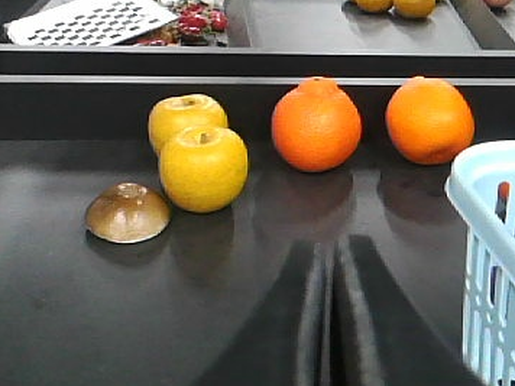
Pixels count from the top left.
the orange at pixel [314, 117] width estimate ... 9.1 cm
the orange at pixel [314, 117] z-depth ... 70.7 cm
